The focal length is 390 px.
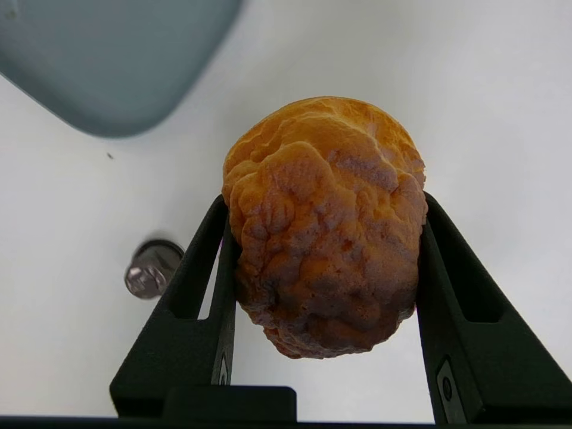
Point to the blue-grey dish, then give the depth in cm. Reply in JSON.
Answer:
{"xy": [93, 60], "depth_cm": 21.9}

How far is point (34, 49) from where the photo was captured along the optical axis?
0.219m

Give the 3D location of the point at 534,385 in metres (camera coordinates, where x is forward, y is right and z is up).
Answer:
(0.068, 0.044, -0.031)

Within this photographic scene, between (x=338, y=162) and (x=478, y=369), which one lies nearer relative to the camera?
(x=478, y=369)

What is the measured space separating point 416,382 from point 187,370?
0.690ft

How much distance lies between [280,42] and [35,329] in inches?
9.10

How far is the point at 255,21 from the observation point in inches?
8.59

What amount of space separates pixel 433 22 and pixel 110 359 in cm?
28.0

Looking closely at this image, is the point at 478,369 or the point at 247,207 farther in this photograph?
the point at 247,207

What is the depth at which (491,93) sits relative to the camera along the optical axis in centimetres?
22.0

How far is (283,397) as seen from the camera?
6.4cm

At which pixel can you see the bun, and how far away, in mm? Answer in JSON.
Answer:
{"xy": [325, 227], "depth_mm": 95}

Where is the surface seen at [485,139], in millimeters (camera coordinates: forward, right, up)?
(223, 115, 43)

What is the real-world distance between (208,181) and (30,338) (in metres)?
0.153

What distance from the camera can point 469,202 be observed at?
0.745ft

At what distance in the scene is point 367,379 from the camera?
0.241 m

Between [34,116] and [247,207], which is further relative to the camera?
[34,116]

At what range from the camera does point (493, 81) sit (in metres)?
0.219

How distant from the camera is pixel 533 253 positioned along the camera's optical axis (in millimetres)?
230
